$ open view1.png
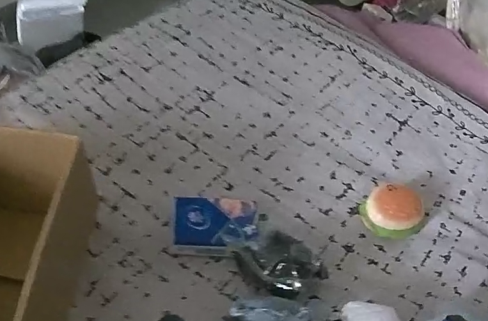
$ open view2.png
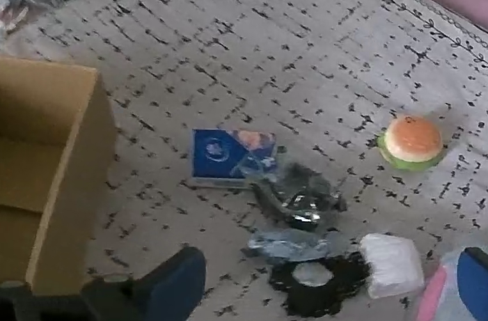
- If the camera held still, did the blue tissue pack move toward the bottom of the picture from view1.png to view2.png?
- no
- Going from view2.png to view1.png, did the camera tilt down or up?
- up
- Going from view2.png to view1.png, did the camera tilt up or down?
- up
